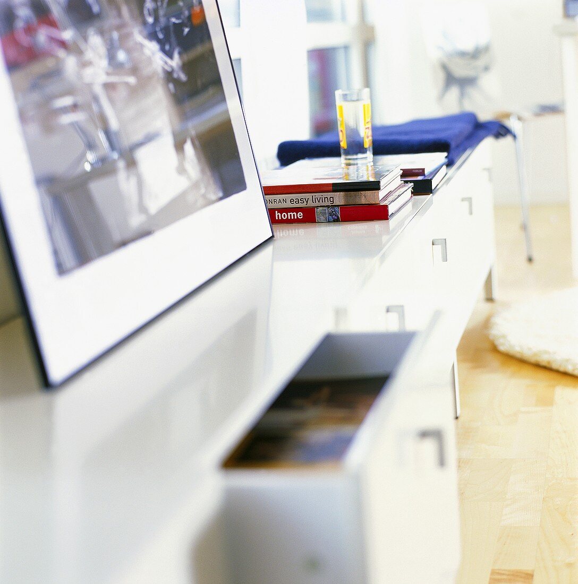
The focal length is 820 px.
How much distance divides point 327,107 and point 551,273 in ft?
4.32

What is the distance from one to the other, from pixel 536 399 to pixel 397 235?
0.75 meters

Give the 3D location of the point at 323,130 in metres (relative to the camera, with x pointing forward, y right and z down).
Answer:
(3.49, 0.15, -0.69)

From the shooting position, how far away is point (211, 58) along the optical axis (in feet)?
3.66

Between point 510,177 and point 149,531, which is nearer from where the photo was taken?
point 149,531

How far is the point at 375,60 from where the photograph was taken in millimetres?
3893

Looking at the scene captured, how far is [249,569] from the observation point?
57cm

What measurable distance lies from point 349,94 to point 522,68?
281 cm

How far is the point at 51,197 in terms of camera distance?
28.4 inches

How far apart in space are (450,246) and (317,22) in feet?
6.81

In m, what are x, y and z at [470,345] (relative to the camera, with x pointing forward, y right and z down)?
(2.08, 0.46, 0.14)

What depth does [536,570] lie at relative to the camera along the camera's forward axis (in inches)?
43.6

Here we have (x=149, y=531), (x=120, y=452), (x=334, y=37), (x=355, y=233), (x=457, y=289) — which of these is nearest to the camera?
(x=149, y=531)

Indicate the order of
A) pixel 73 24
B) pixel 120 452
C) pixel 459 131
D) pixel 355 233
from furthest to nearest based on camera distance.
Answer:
1. pixel 459 131
2. pixel 355 233
3. pixel 73 24
4. pixel 120 452

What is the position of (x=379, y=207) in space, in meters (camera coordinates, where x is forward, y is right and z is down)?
(1.25, 0.14, -0.13)

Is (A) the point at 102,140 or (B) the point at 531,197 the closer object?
(A) the point at 102,140

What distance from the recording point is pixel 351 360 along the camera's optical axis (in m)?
0.81

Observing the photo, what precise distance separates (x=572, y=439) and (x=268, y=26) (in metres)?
1.22

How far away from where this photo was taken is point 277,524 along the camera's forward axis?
0.54 m

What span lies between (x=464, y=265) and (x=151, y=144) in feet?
2.99

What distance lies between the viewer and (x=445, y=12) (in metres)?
3.52

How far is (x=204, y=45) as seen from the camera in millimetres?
1106
